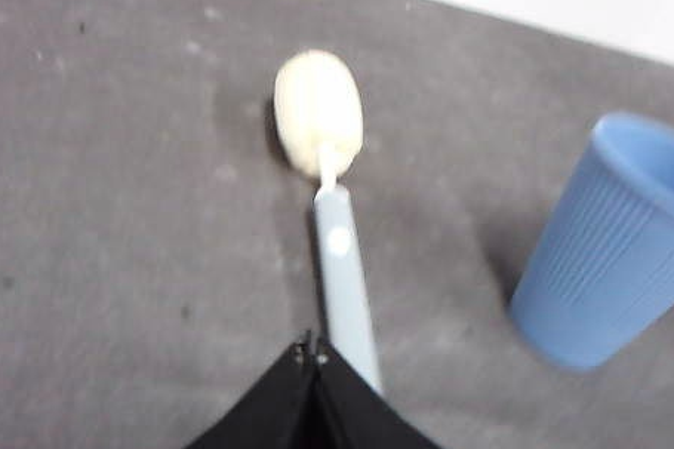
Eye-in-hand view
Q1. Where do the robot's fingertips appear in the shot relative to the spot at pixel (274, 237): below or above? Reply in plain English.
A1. The robot's fingertips appear below the spot at pixel (274, 237) in the shot.

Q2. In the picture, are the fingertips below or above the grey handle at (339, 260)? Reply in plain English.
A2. In the picture, the fingertips are below the grey handle at (339, 260).

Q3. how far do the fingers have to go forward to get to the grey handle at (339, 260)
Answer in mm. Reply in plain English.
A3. Ignoring sideways offset, the grey handle at (339, 260) is ahead of the fingertips along the gripper's pointing direction by 182 millimetres.

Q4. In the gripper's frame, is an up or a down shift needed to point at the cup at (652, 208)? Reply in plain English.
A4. In gripper coordinates, the vertical direction toward the cup at (652, 208) is down.

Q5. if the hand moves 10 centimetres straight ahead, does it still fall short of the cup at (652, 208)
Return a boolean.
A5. True

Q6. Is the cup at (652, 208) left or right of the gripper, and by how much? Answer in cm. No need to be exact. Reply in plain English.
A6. The sideways correction needed to align the end effector with the cup at (652, 208) is 14 centimetres right.

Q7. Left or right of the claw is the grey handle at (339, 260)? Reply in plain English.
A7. Relative to my fingers, the grey handle at (339, 260) is on my right.

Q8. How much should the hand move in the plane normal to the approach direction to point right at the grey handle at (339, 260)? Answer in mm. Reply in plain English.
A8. In the gripper frame, pointing the fingers straight at the grey handle at (339, 260) calls for a shift of 14 millimetres right and 58 millimetres down.

